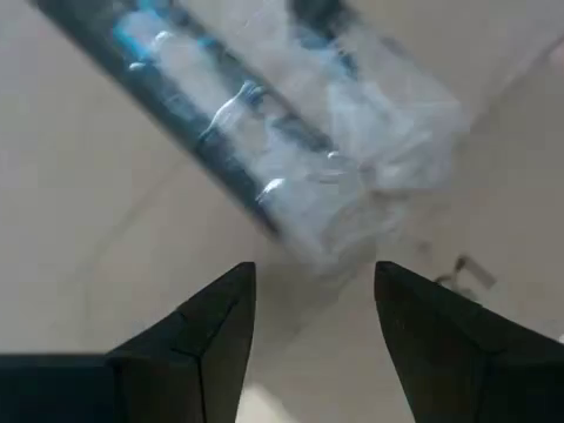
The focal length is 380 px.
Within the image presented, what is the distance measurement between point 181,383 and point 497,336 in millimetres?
51

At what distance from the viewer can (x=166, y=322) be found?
0.225 feet

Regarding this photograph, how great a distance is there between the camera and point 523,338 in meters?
0.062

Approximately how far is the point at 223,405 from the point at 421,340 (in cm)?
4.2

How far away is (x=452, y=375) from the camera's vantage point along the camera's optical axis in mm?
67

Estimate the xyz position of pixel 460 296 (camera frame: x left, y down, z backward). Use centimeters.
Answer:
(-3.8, 1.8, -8.0)

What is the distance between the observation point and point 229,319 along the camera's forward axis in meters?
0.073

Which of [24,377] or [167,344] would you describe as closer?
[24,377]

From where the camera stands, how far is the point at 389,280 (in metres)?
0.095

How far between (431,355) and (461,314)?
0.035 feet

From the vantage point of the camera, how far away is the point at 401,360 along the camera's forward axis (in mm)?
89

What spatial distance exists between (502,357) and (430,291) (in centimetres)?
2.6

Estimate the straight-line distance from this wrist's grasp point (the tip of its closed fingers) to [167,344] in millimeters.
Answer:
57

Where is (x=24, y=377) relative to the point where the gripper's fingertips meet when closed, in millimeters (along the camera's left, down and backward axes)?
(34, -5, 75)

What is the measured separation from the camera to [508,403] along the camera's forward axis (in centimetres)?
5.4

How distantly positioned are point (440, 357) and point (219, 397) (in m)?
0.042

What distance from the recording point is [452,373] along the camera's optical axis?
67 mm

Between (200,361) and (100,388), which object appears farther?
(200,361)

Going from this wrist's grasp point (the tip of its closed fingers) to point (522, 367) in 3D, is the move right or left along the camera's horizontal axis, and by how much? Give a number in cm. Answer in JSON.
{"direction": "right", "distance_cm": 2.2}

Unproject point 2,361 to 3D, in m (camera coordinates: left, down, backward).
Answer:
(0.025, 0.014, -0.034)

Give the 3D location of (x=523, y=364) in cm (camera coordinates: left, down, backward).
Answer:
(-3.4, 2.1, -5.2)

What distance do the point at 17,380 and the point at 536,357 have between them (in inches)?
2.62

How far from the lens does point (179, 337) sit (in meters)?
0.062
